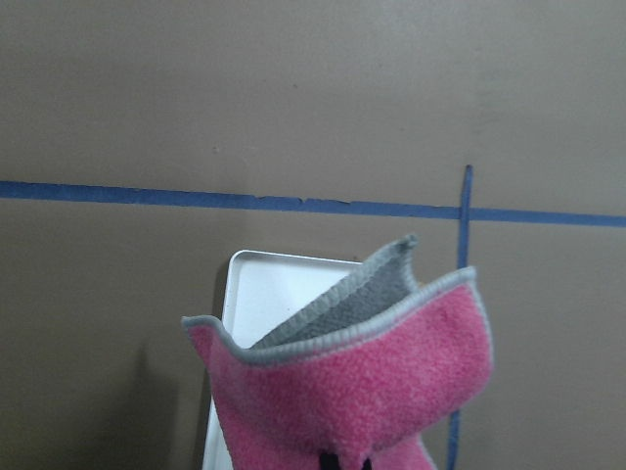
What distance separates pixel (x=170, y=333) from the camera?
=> 0.295 metres.
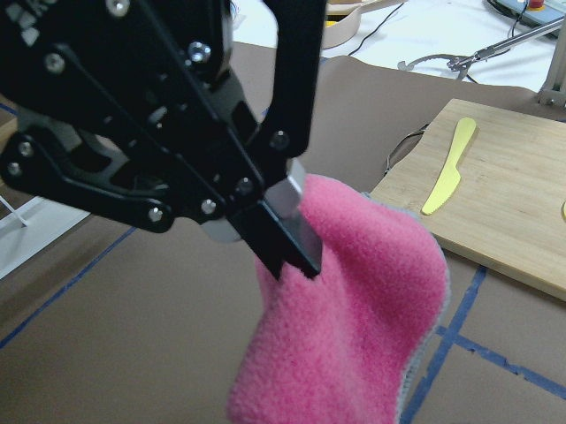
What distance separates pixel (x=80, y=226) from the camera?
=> 0.575 metres.
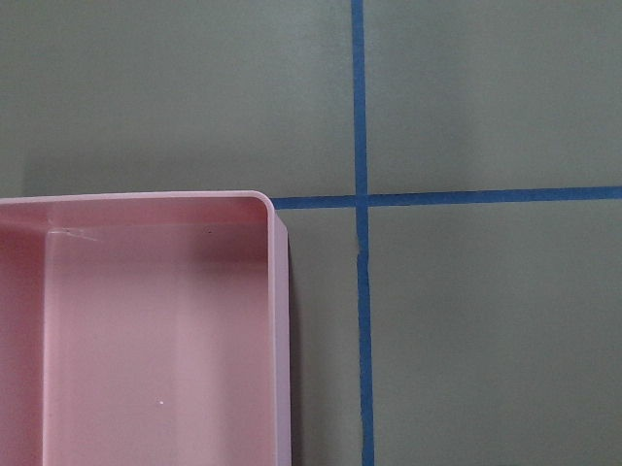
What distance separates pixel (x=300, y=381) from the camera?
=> 0.381 metres.
